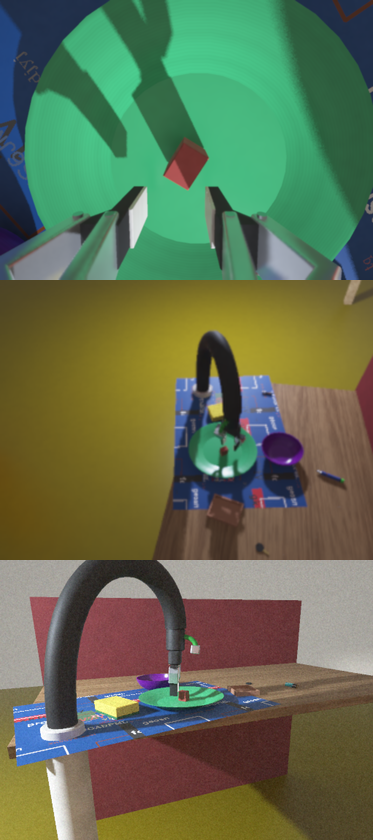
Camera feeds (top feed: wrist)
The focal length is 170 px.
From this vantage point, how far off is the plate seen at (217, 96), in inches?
5.4 in.
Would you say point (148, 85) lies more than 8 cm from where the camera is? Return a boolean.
True
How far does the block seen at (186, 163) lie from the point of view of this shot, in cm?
11.4 cm.
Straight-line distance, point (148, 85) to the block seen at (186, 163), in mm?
69 mm.
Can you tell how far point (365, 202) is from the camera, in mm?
129 mm.
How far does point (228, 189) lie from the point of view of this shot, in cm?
14.8 cm.
